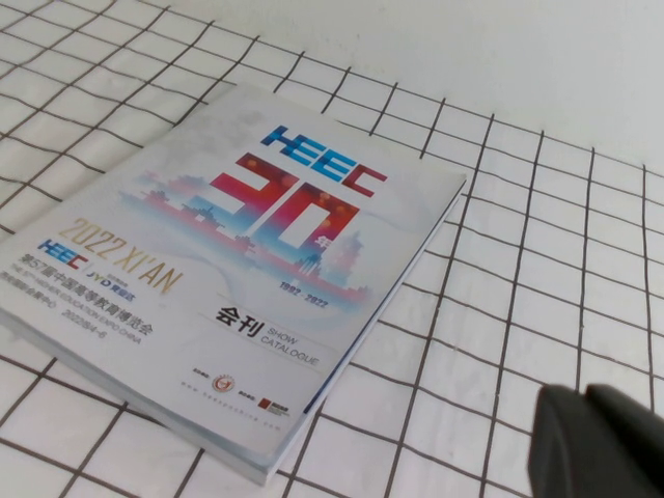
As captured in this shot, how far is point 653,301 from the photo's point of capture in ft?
1.530

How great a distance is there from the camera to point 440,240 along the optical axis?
467 mm

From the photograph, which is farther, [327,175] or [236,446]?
[327,175]

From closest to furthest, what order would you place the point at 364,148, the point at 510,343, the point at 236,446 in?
1. the point at 236,446
2. the point at 510,343
3. the point at 364,148

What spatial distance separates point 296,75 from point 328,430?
35.4cm

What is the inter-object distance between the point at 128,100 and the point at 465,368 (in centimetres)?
33.6

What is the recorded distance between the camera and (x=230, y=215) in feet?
1.425

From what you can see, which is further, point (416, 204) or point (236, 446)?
point (416, 204)

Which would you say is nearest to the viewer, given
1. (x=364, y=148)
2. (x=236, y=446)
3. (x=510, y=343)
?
(x=236, y=446)

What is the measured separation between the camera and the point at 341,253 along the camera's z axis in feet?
1.415

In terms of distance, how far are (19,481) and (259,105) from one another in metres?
0.341

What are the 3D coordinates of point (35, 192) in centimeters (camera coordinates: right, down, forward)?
(-19.6, -4.7, 42.4)

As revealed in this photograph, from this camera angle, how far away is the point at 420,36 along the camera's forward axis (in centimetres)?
57.0

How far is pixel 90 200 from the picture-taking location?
417 mm

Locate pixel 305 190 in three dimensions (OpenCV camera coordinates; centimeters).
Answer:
(-1.8, -5.4, 46.8)

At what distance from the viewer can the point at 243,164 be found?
473mm

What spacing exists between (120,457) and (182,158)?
0.746ft

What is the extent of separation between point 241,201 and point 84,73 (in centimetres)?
19.4

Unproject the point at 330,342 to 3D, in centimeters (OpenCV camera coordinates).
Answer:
(0.0, 4.8, 37.6)

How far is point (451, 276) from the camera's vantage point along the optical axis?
44.4 cm

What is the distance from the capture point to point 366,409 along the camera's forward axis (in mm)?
360

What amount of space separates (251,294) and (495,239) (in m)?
0.199

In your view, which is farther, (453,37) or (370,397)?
(453,37)
